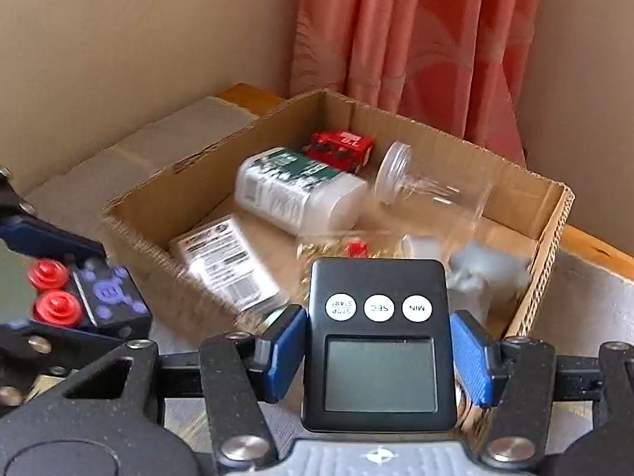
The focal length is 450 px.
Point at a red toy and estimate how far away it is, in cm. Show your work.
Pixel: (340, 150)
Opposite edges: (309, 141), (368, 158)
Size in pixels = sqrt((368 - 309)^2 + (158 - 141)^2) = 61 px
Actual size ≈ 5.6 cm
Depth = focal length * actual size / size in pixels = 450 * 5.6 / 61 = 41.3 cm
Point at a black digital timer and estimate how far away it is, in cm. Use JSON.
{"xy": [378, 343], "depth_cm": 12.1}
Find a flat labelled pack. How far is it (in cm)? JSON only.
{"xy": [225, 258], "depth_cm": 30.1}
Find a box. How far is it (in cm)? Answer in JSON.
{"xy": [552, 247], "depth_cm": 28.9}
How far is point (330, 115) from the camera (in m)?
0.43
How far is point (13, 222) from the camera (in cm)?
14.5
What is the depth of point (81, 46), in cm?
34.7
